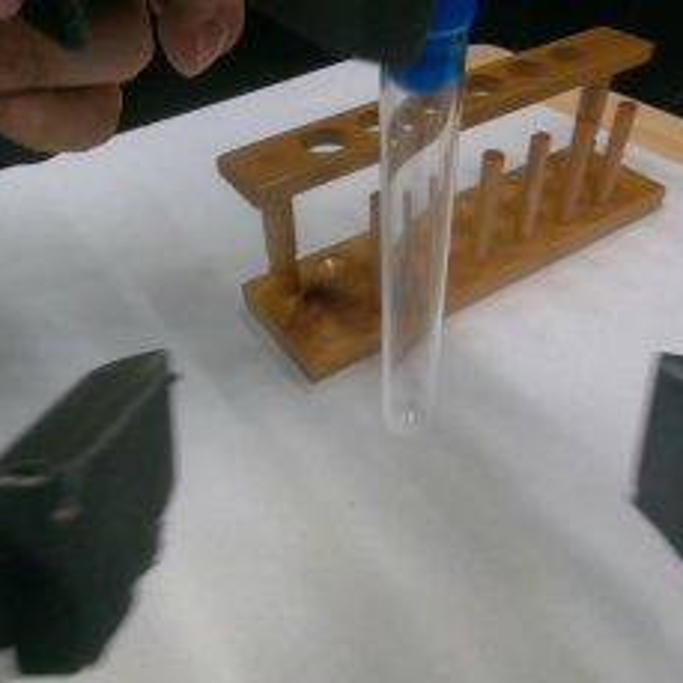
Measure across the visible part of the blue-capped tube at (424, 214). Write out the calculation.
Real size: about 1.2 cm
Edge pixels: (383, 211), (448, 217)
Apparent size = sqrt((448 - 383)^2 + (217 - 211)^2) = 65 px
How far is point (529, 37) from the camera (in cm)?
147.2
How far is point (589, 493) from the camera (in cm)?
24.6
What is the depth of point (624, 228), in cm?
36.6
